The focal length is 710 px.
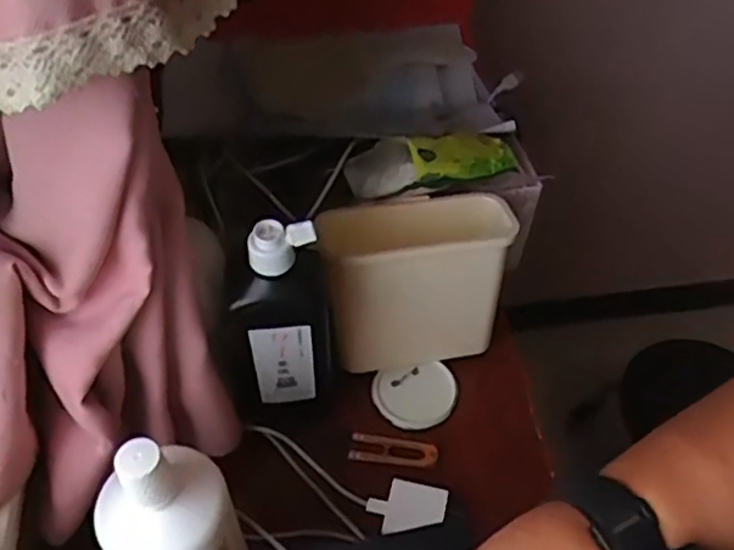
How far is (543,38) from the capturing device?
95.7 centimetres

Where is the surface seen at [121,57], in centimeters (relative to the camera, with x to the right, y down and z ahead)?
(-8.7, -7.8, 26.0)

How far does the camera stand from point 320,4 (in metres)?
1.12

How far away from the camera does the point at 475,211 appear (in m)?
0.56

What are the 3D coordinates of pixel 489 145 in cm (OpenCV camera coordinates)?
(9.8, -10.3, 56.3)

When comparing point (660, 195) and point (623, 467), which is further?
point (660, 195)

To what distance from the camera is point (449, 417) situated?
587 millimetres

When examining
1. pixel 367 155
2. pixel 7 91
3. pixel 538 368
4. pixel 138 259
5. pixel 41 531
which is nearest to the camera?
pixel 7 91

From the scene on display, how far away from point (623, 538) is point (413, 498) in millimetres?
256

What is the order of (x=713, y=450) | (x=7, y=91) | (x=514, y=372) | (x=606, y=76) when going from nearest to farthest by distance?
(x=7, y=91) → (x=713, y=450) → (x=514, y=372) → (x=606, y=76)

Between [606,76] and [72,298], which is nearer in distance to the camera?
[72,298]

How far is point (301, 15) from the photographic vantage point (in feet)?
3.82

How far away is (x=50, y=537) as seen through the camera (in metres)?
0.45

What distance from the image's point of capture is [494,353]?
0.61 meters

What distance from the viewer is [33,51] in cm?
24.7

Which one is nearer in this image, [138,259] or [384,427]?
[138,259]

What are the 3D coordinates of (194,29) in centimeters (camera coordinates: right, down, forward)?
(-6.8, -9.7, 28.5)

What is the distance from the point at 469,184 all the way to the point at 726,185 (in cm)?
93.0

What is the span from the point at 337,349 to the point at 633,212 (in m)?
1.02

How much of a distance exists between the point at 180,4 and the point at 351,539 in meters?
0.38

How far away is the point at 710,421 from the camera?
0.32 meters

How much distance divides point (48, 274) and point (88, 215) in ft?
0.20

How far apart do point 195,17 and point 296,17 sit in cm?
94.8
